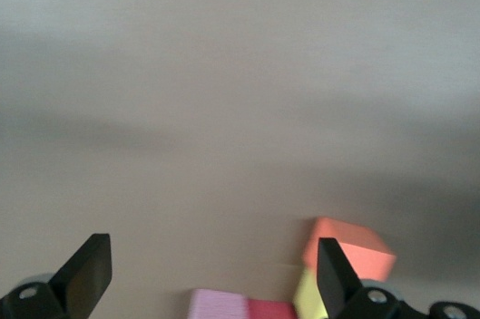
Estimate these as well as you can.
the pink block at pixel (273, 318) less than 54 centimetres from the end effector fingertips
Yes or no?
yes

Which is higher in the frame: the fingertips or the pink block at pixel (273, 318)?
the fingertips

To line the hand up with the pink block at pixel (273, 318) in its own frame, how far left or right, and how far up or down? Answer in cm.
5.3 centimetres right / 18.8 centimetres down

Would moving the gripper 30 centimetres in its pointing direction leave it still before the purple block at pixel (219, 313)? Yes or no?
no

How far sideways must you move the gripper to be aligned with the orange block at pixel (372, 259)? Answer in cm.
15.0 centimetres right

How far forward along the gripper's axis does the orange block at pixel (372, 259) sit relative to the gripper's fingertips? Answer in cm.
18.8 centimetres

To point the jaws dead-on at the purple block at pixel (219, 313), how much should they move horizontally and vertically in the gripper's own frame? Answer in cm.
1.0 centimetres left / 17.2 centimetres down

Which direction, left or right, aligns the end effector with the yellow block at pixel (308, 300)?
right

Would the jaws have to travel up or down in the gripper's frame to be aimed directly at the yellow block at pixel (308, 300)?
down

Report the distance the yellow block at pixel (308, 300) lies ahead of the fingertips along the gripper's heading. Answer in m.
0.232 metres

